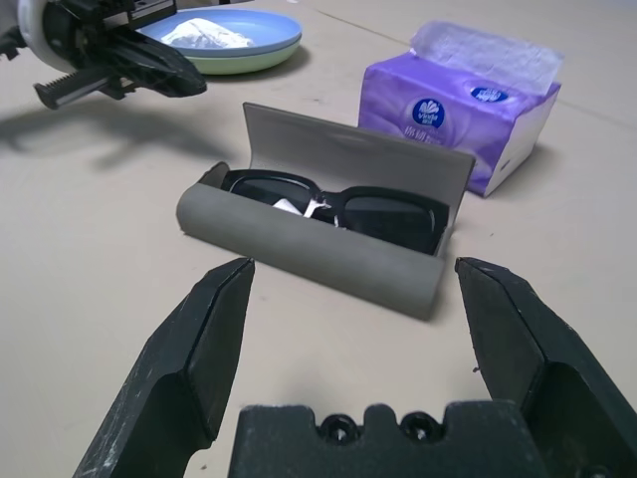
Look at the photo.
The depth of the white tissue wad @ column 204, row 32 is four hundred nineteen millimetres.
The distance between the lens and the pale green plate @ column 249, row 62 is four hundred twenty-one millimetres.
The black sunglasses @ column 328, row 207 is at a depth of two hundred thirty-one millimetres.
